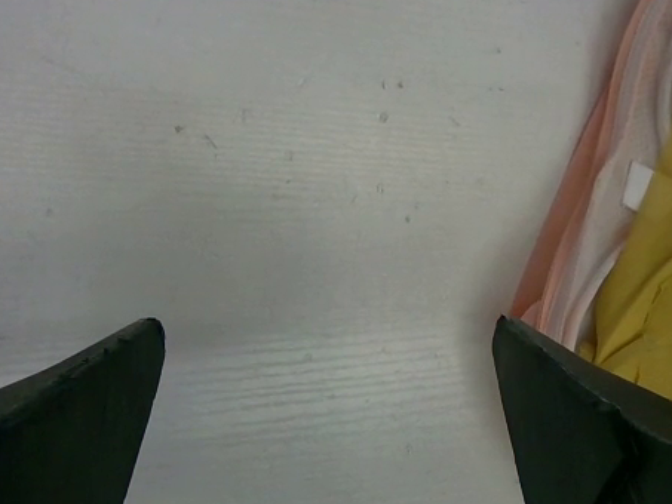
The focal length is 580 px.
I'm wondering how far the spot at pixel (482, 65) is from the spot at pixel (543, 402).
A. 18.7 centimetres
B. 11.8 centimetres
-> A
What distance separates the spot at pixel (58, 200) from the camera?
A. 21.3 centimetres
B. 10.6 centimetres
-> A
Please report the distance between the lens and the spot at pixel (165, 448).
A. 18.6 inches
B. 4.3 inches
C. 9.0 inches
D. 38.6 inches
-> C
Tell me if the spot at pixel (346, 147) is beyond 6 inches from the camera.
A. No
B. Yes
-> B
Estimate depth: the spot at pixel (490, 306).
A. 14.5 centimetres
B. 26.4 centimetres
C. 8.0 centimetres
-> B
